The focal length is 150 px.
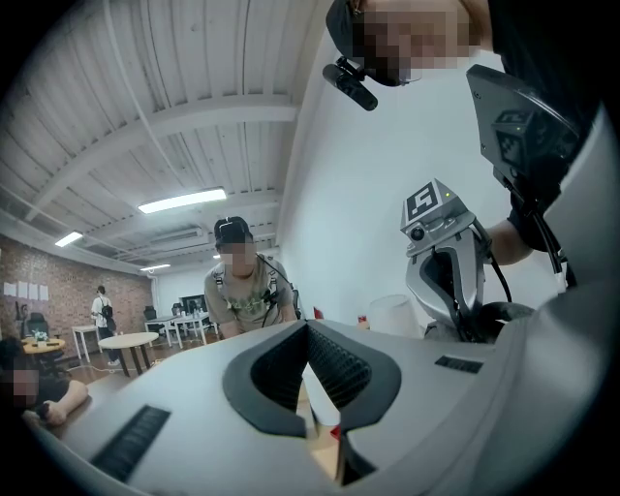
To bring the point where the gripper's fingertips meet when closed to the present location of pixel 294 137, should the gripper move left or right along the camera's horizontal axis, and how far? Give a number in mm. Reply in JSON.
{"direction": "left", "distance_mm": 152}

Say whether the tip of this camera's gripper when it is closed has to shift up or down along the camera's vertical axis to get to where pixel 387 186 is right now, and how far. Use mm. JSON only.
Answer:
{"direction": "up", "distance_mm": 355}

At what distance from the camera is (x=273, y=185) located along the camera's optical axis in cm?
276.7

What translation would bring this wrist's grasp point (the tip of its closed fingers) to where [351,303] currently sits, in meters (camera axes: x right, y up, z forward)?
(0.379, -0.467, 1.077)

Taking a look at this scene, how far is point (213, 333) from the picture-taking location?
3.583 metres

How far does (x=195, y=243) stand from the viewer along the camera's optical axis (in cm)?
343.0

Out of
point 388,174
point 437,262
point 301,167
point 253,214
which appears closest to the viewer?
point 437,262

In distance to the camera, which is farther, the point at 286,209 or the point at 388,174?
the point at 286,209

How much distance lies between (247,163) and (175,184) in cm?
126.1

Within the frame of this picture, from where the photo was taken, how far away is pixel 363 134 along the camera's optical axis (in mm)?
737

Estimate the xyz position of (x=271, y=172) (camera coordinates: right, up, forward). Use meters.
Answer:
(-0.616, 1.260, 2.419)

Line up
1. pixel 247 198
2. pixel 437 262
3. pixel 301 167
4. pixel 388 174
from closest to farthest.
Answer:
pixel 437 262 < pixel 388 174 < pixel 301 167 < pixel 247 198

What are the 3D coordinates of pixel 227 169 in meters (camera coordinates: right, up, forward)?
(-1.246, 1.177, 1.996)

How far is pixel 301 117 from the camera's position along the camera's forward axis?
1.246 m

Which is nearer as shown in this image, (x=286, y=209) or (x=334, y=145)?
(x=334, y=145)

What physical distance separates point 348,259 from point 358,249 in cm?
17.3

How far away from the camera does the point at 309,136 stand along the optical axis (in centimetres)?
141.9

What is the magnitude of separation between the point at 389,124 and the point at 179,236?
4.311 meters

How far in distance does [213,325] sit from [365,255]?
5009 millimetres

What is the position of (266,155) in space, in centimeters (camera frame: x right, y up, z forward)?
(-60.8, 136.1, 201.8)

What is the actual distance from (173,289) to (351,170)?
6140mm

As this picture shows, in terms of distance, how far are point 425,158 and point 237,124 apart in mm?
1953

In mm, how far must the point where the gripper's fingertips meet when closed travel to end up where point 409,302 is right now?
318

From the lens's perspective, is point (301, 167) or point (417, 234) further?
point (301, 167)

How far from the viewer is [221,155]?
1719 millimetres

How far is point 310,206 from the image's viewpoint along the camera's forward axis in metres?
1.746

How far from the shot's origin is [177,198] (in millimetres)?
1383
